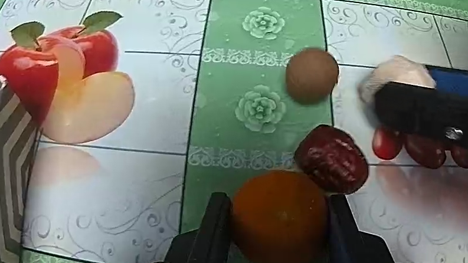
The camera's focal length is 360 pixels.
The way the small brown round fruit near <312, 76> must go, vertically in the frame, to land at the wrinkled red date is down.
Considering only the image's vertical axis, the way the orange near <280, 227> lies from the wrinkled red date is down.
